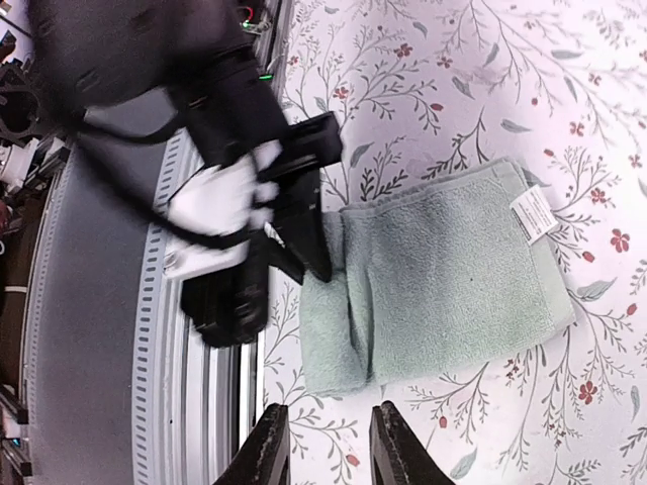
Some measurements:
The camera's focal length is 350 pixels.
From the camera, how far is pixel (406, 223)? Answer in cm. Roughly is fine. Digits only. 23
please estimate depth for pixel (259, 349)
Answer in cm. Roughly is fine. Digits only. 27
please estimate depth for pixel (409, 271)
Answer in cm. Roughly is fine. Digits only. 22
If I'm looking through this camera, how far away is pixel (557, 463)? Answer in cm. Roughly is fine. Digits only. 15
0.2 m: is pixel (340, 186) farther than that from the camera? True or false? True
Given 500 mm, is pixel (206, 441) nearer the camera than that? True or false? True
